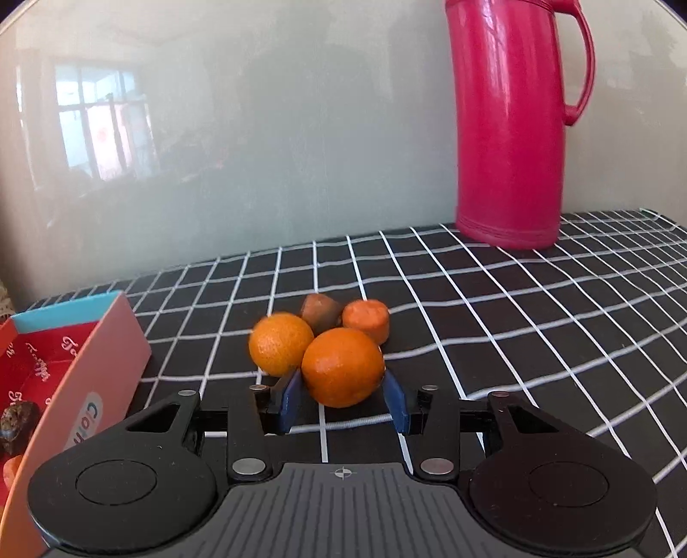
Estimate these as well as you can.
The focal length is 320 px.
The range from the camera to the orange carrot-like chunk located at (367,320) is 20 centimetres.
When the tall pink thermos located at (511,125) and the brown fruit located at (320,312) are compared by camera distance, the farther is the tall pink thermos.
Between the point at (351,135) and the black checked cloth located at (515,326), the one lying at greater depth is the point at (351,135).
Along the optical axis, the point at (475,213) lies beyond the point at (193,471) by 27 centimetres.
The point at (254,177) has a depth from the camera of 36 centimetres.
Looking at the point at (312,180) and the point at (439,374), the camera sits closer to the point at (439,374).
